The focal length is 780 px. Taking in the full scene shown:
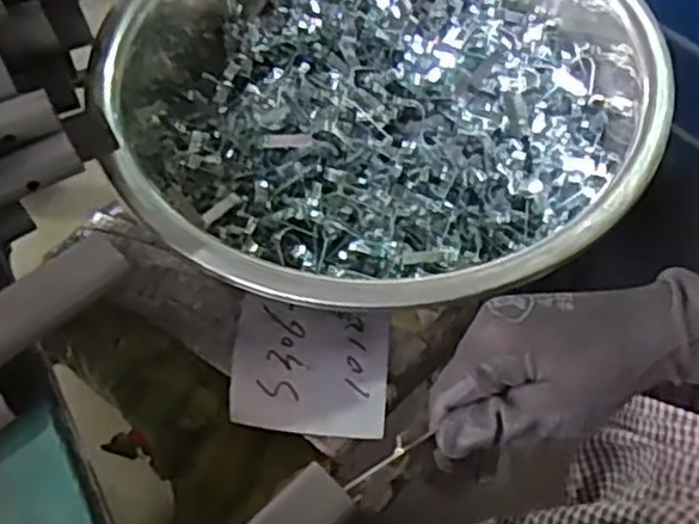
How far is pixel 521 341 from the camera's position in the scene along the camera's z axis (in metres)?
0.345

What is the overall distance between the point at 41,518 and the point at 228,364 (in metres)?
0.184

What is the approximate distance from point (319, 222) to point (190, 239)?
9.9cm

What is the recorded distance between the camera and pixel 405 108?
591 millimetres

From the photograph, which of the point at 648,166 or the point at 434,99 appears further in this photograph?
the point at 434,99

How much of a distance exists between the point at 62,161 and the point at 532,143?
1.054ft

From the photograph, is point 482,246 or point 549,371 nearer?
point 549,371

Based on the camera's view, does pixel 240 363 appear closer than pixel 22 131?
No

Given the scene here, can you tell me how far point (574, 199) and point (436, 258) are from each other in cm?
11.6

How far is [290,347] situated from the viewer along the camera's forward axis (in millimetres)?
523

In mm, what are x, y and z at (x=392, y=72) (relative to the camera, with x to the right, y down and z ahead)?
(34, -144, 596)

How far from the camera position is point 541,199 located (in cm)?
54.5

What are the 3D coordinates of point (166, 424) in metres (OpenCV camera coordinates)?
(-0.117, 0.106, 0.523)

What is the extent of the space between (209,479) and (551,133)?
1.097 ft

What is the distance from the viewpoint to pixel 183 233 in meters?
0.467

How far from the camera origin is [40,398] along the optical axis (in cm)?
38.3

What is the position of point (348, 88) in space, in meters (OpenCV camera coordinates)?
(0.000, -0.125, 0.570)

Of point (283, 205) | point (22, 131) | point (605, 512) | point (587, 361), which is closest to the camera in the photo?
point (587, 361)

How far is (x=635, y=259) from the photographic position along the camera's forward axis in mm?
1046

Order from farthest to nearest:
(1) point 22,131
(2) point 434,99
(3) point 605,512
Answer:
1. (2) point 434,99
2. (3) point 605,512
3. (1) point 22,131

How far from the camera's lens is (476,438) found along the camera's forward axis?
351mm

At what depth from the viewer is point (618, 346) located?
0.339 metres

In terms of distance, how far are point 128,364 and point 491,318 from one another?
0.278 meters
